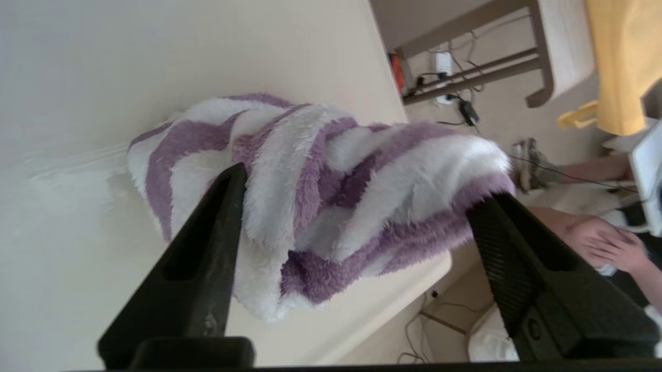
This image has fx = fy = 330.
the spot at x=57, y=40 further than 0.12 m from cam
yes
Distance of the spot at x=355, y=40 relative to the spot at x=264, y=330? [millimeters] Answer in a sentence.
The segment joining the spot at x=264, y=330 and the spot at x=355, y=40 has a length of 270 mm.
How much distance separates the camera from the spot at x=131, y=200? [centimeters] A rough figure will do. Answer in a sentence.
Looking through the camera, the spot at x=131, y=200 is about 23 cm away.
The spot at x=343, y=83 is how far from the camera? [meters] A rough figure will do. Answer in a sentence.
The spot at x=343, y=83 lies at roughly 0.31 m from the camera.
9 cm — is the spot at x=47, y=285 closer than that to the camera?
no
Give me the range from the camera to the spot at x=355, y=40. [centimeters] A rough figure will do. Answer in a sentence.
The z-distance from the camera to the spot at x=355, y=40 is 31 cm.
